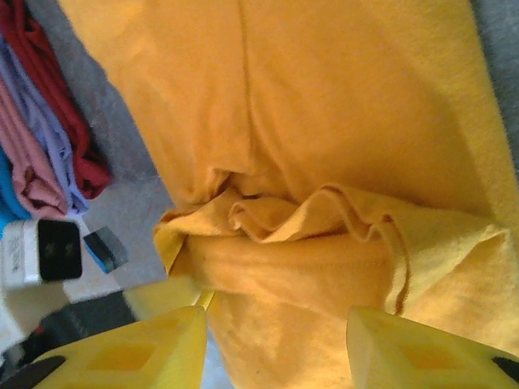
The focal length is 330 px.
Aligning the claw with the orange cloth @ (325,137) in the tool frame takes 1.8 centimetres to the right and 3.7 centimetres up.
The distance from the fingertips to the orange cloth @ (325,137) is 6.9 centimetres.
